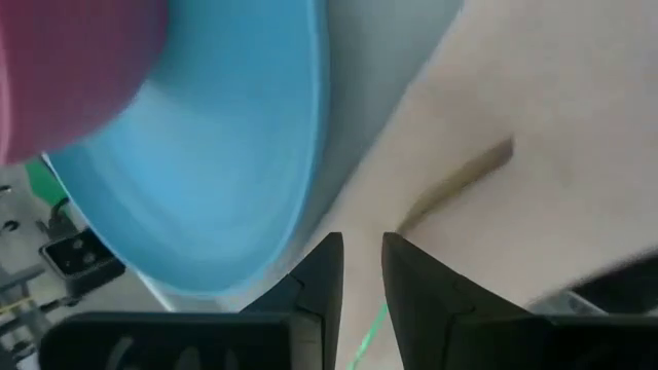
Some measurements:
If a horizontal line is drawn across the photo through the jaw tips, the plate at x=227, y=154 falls above it.
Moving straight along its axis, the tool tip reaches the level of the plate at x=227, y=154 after 75 mm.
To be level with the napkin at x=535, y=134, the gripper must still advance 6 mm.
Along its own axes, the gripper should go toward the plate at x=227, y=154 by 65 mm left and 10 mm up.
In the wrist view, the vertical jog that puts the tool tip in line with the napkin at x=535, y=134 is 35 mm up.
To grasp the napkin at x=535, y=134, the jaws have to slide right.
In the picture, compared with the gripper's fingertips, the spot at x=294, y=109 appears higher.
